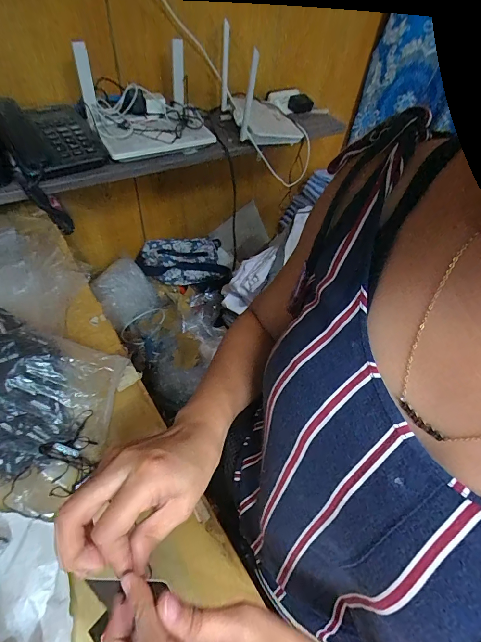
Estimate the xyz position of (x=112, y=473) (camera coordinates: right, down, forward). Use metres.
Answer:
(-0.077, 0.092, 0.204)

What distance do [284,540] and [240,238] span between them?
1.12 meters

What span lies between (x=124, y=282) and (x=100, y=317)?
14.69 inches

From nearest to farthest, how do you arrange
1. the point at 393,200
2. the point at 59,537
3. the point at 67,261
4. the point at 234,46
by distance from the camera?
the point at 59,537 < the point at 393,200 < the point at 67,261 < the point at 234,46

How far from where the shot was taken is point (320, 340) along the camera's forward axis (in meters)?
0.23

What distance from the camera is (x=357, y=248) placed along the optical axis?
22.2 cm

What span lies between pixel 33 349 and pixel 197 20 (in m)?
0.75

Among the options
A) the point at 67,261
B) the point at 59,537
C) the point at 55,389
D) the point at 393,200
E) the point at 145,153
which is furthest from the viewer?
the point at 145,153

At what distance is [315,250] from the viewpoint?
0.26 m

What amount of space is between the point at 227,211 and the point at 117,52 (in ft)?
1.96

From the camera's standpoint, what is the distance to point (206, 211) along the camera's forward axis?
1176mm

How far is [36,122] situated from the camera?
2.078 ft

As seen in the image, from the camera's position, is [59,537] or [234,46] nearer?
[59,537]

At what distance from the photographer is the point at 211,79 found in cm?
85.2

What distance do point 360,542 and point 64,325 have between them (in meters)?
0.45

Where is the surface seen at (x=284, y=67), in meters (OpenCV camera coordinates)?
(0.116, -0.661, 0.884)

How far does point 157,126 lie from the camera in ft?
2.32

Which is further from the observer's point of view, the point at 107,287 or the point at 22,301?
the point at 107,287

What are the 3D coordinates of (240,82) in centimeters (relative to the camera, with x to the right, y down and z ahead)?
(-0.1, -60.2, 85.5)

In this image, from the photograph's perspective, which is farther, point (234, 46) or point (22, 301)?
point (234, 46)

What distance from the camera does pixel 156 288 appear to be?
1000mm

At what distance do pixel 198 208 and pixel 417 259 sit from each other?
103.7 cm

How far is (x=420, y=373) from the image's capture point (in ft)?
0.61
